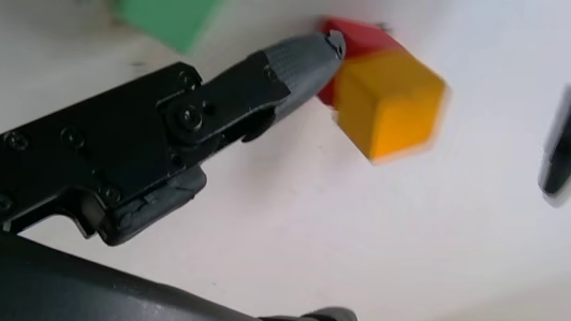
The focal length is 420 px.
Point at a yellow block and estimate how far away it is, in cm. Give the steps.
Position in the image: (389, 96)
Endpoints: (340, 114), (445, 92)
Apparent span = sqrt((445 - 340)**2 + (114 - 92)**2) = 107 px
True span ~ 6.4 cm
Depth = focal length * true span / apparent span = 420 * 6.4 / 107 = 25.1 cm
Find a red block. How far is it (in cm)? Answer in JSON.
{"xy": [364, 39], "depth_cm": 28.1}
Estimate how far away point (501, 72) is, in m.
0.380
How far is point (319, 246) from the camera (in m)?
0.485
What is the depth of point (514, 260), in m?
0.654
